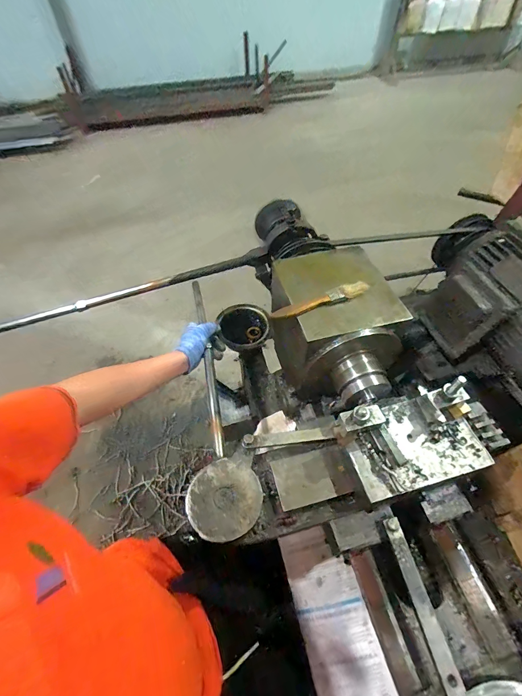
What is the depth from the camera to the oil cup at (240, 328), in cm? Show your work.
Edge pixels: (216, 322), (270, 322)
True span across the line of sight ≈ 12.8 cm
Span in the image = 270 - 216 = 54 px
Focal length ≈ 320 px
Depth = focal length · true span / span in the image = 320 · 12.8 / 54 = 75.9 cm
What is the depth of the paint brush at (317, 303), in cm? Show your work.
Edge pixels: (270, 318), (369, 285)
True span across the line of sight ≈ 14.6 cm
Span in the image = √((369 - 270)² + (318 - 285)²) = 104 px
Depth = focal length · true span / span in the image = 320 · 14.6 / 104 = 44.9 cm
